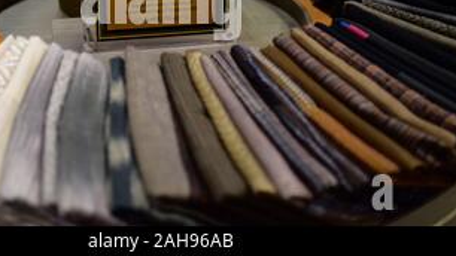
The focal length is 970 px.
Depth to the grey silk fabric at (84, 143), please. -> ~44 inches
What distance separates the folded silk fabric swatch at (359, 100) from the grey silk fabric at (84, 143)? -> ~14 inches
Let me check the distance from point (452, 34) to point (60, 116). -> ~22 inches
